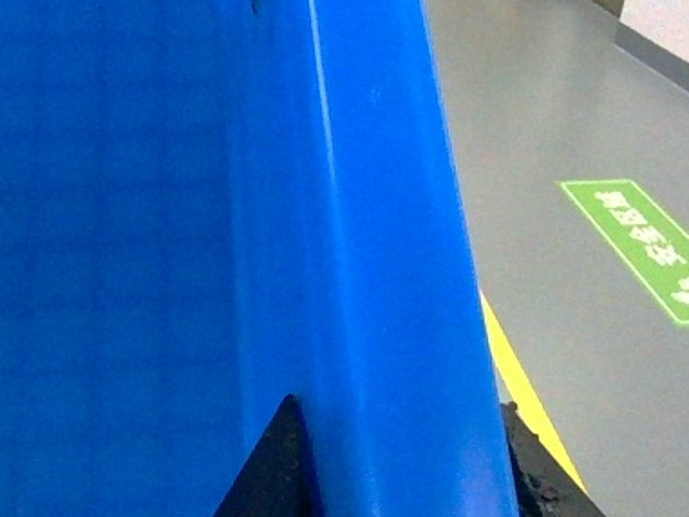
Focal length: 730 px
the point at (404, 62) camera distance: 3.3 inches.
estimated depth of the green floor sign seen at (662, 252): 73.6 inches.
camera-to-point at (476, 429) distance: 2.8 inches.
